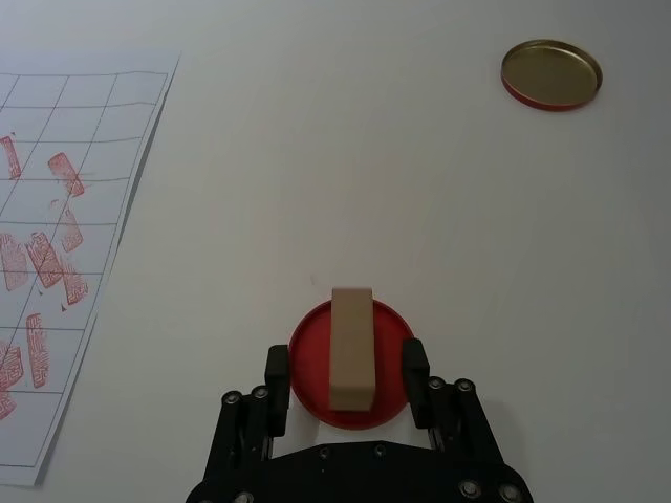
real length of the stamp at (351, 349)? Approx. 5.1 cm.
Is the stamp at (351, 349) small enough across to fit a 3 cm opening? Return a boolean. True
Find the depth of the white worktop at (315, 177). Approx. 24.8 cm.
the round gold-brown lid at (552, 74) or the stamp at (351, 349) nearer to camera The stamp.
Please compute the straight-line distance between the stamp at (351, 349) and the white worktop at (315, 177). Approx. 12.0 cm.
